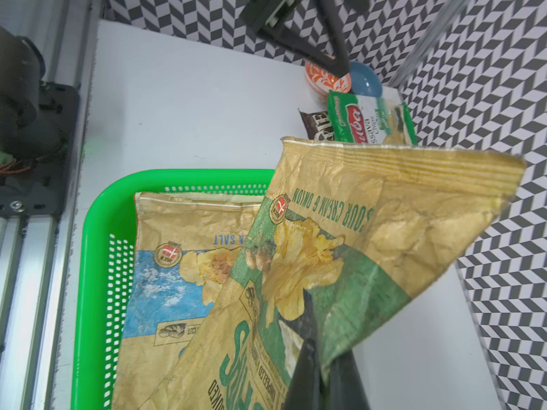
- Point [404, 108] further away than point [444, 142]?
- yes
- Depth to point [283, 374], please. Roughly is fine. Spell it out.
- four inches
- What is the distance between the camera and point [519, 385]? Roughly is fine. Spell it out.
- fourteen inches
